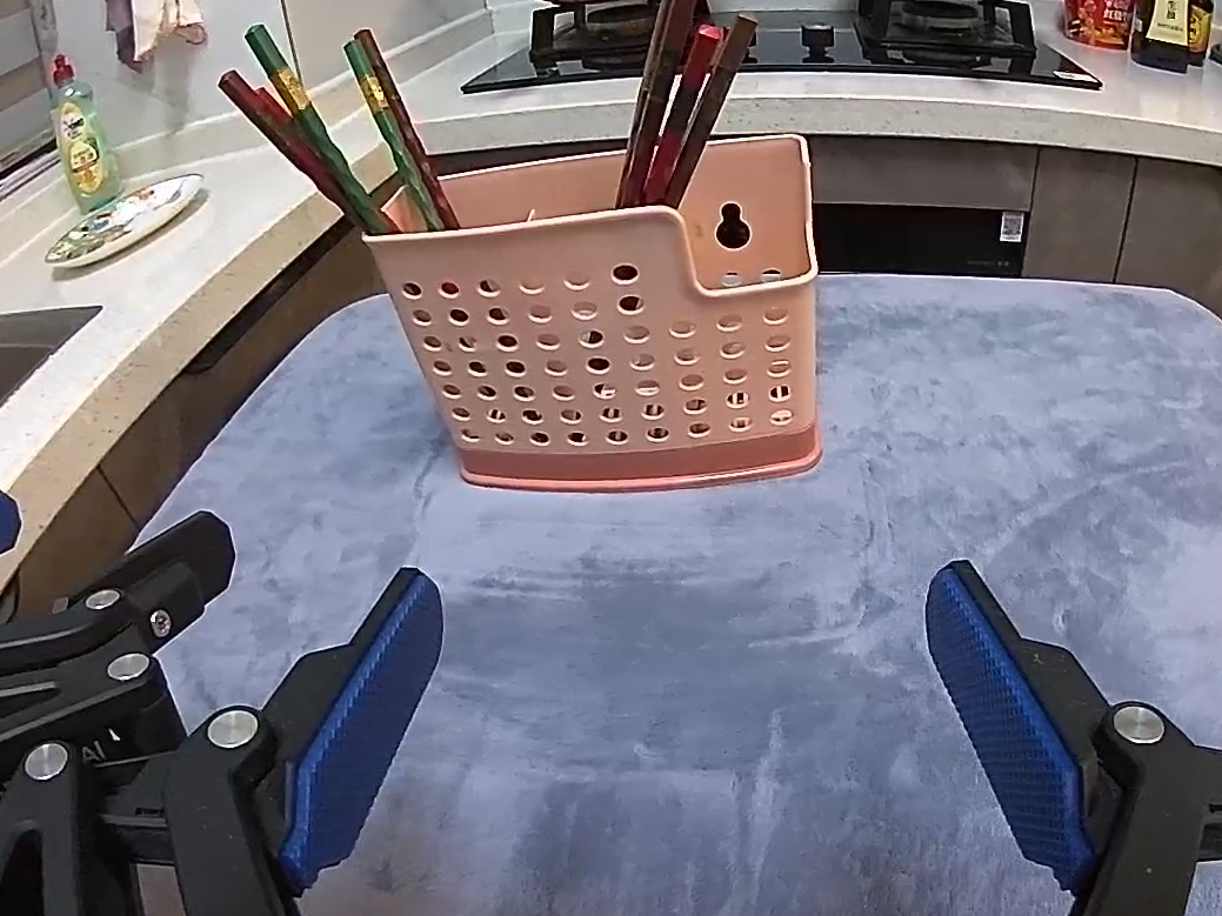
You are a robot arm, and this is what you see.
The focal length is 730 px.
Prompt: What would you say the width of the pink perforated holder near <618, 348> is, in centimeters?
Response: I'd put it at 17.7 centimeters.

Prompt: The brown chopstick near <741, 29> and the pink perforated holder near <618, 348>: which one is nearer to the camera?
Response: It looks like the brown chopstick is nearer.

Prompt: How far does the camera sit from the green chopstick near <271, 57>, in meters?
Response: Depth: 0.218 meters.

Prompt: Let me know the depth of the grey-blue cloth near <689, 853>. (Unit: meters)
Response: Its depth is about 0.205 meters.

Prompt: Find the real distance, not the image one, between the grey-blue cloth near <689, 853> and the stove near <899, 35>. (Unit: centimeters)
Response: 91.0 centimeters

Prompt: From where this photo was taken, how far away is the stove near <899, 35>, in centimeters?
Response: The camera is 82.8 centimeters from the stove near <899, 35>.

